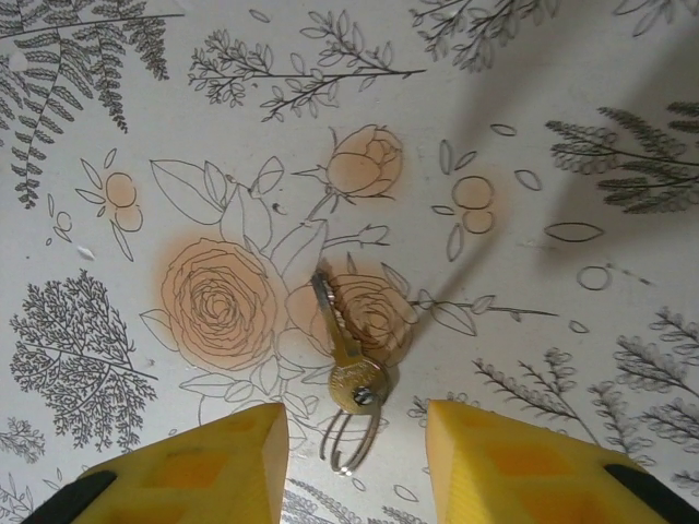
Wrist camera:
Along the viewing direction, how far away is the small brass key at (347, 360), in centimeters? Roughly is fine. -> Its depth is about 11cm.
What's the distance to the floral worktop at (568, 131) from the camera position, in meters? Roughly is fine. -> Around 0.09m.
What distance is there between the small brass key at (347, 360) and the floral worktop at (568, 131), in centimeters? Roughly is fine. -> It's about 7cm.
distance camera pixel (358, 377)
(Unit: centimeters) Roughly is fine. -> The depth is 11cm.
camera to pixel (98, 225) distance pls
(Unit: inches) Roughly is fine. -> It's about 5in away.
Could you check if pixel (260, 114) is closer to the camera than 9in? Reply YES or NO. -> YES.
